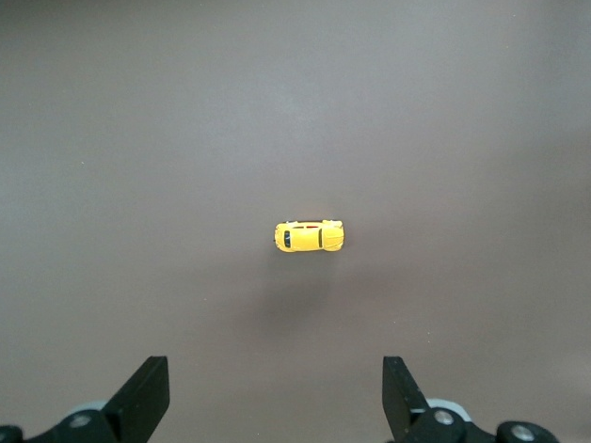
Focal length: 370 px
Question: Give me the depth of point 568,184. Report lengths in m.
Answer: 0.561 m, roughly.

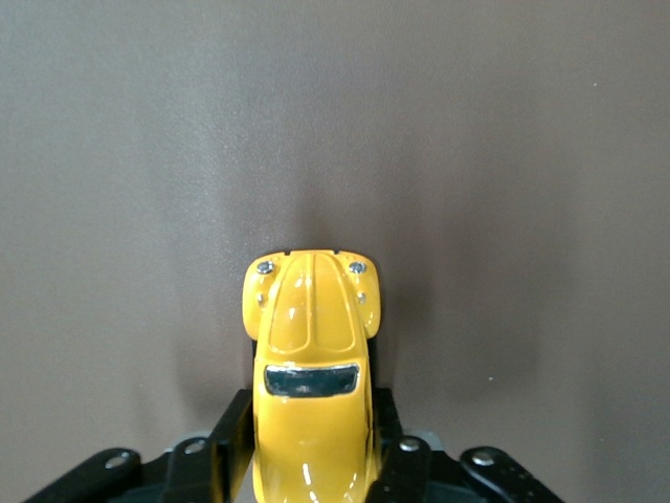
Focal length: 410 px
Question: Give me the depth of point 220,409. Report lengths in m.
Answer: 0.157 m, roughly.

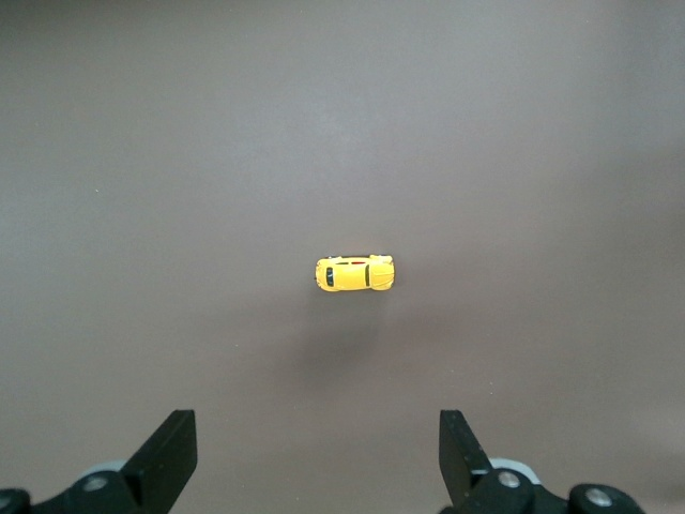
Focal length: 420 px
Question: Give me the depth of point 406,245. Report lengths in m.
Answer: 0.572 m, roughly.

